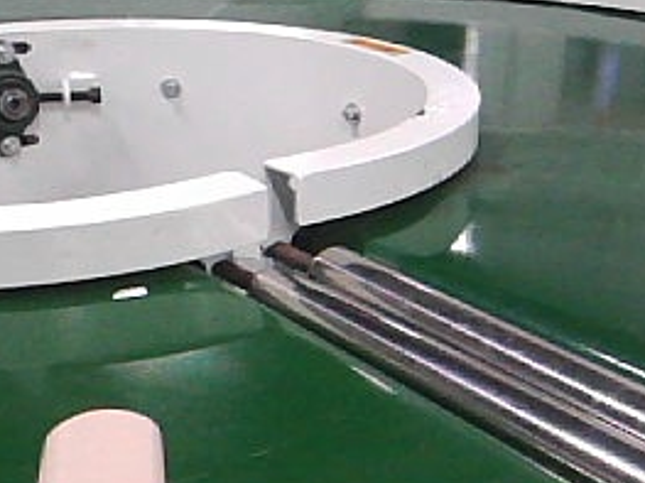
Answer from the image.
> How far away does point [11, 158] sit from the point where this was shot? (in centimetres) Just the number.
115.4
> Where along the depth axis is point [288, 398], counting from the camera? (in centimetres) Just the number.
52.2
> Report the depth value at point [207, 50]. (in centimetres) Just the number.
115.6
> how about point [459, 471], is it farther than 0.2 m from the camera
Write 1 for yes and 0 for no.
1
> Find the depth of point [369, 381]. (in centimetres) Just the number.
54.0
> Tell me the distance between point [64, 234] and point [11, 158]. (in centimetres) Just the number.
56.1
